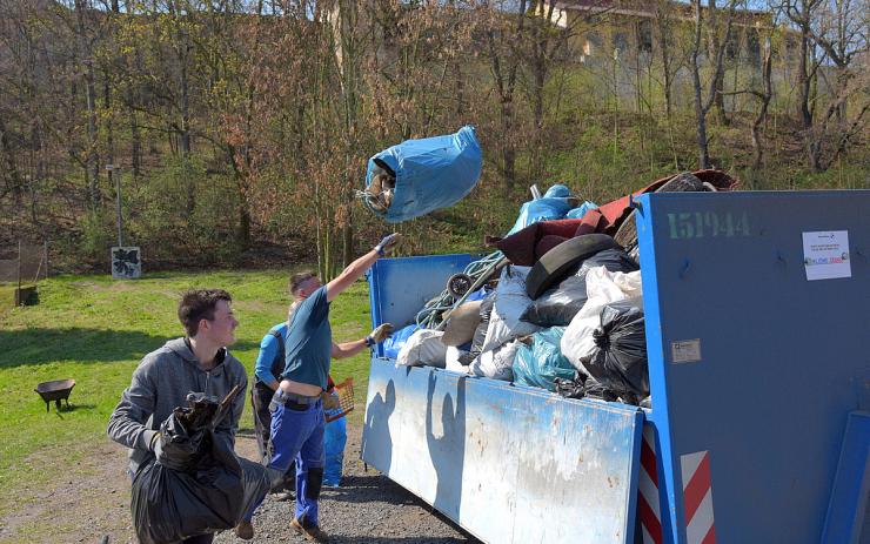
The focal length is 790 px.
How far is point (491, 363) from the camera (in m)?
4.484
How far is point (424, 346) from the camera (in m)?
5.434
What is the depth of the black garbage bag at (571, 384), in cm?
381.0
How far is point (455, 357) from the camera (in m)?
5.137
